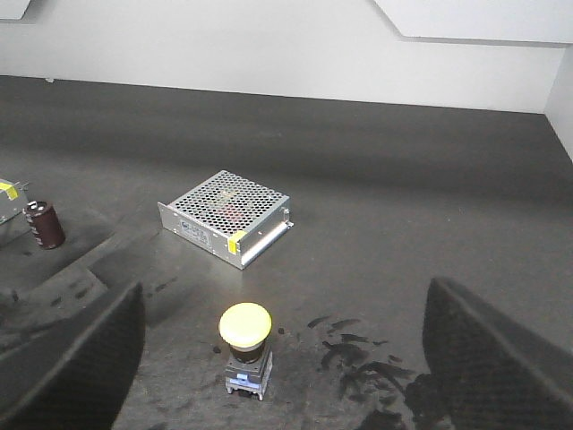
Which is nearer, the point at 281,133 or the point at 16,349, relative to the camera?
the point at 16,349

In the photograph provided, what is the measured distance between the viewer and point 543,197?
585mm

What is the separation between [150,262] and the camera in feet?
1.632

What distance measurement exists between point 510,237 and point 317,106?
433 millimetres

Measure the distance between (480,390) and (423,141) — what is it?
662 millimetres

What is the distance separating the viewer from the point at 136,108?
2.746 feet

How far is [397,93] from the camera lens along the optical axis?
0.830 m

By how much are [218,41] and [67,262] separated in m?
0.517

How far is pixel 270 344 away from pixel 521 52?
0.647 metres

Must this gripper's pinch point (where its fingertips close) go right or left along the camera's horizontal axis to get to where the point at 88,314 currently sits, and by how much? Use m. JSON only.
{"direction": "left", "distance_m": 0.042}

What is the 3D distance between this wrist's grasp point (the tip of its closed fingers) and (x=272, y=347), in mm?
305

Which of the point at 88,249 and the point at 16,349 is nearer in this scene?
the point at 16,349

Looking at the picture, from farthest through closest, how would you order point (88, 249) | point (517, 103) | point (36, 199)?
1. point (517, 103)
2. point (36, 199)
3. point (88, 249)

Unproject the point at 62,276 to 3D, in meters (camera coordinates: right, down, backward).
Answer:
(-0.240, 0.081, -0.483)

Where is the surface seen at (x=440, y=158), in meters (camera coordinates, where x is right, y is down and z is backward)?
(0.235, -0.065, -0.674)

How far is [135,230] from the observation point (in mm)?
544

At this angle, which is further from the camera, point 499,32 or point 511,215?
point 499,32

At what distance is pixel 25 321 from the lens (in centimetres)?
43.5

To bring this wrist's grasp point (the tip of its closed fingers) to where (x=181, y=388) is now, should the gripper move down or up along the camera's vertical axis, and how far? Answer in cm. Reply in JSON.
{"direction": "down", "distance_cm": 12.7}

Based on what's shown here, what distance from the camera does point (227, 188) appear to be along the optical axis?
0.546 metres

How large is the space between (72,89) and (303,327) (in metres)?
0.760

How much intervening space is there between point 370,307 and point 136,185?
1.208ft

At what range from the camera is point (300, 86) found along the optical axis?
863 mm

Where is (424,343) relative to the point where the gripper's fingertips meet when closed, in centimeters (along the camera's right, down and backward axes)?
(3.8, 0.9, -0.2)

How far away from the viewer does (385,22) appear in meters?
0.758

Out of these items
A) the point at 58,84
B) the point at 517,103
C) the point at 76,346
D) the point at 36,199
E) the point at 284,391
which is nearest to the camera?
the point at 76,346

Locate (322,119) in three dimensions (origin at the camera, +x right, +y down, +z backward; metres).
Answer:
(0.066, -0.145, -0.788)
